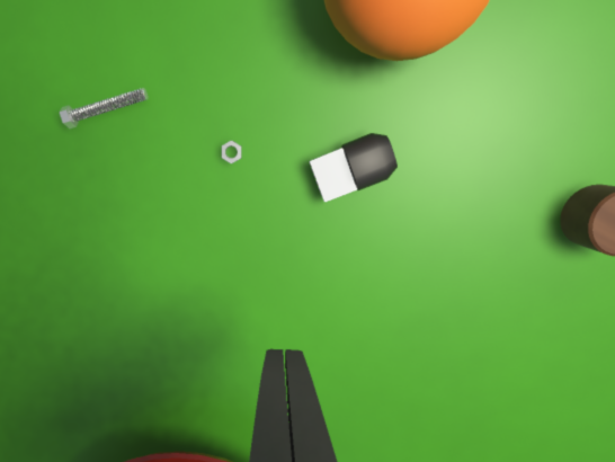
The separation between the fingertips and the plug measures 0.101 metres.
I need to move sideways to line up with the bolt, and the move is 0.088 metres to the left.
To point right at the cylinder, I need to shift 0.136 metres to the right and 0.031 metres up.
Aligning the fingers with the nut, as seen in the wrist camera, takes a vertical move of 0.051 metres up.
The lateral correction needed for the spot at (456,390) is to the right.
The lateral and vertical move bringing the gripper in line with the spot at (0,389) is 0.168 metres to the left and 0.089 metres down.
